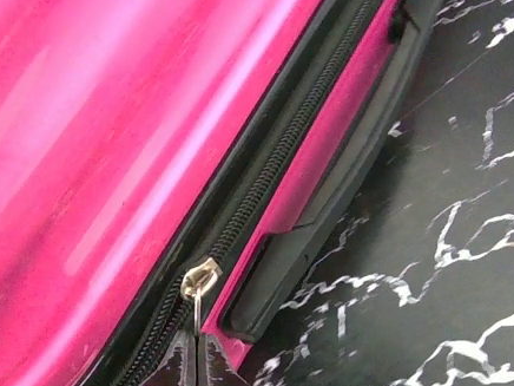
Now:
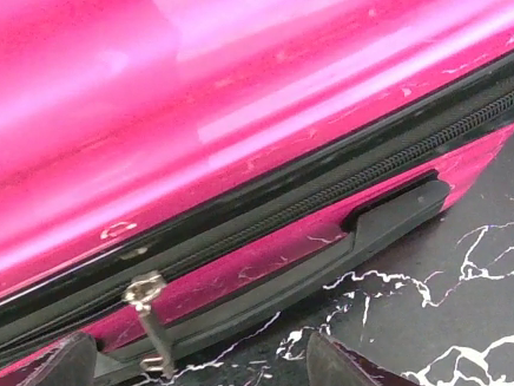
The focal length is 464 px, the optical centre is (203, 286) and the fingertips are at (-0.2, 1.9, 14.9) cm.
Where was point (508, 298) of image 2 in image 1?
[495, 276]
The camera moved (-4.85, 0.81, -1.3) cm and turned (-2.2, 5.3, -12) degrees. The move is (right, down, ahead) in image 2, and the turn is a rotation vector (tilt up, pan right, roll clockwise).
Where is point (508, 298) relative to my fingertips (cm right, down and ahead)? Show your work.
Same point in image 1: (495, 276)
Lens distortion: small
Without the rotation = (495, 276) rotated by (2.2, -5.3, 12) degrees = (436, 313)
Shift in x = 436 - 508 = -72 px
Pixels from centre = 436 - 203 = 233 px
Depth = (focal length · move right - pixels from centre · move ahead) / shift = (464 · (-4.85) - 233 · (-1.3)) / (-72) = (-2250.4 - (-302.9)) / (-72) = -1947.5 / (-72) = 27.0 cm
Right of the camera ≈ 18.0 cm
Down from the camera ≈ 0.7 cm
From the fingertips = (right, down, depth) - fingertips = (18.0, 0.7, 27.0) - (-0.2, 1.9, 14.9) = (18.2, -1.2, 12.1) cm
Between the fingers? no
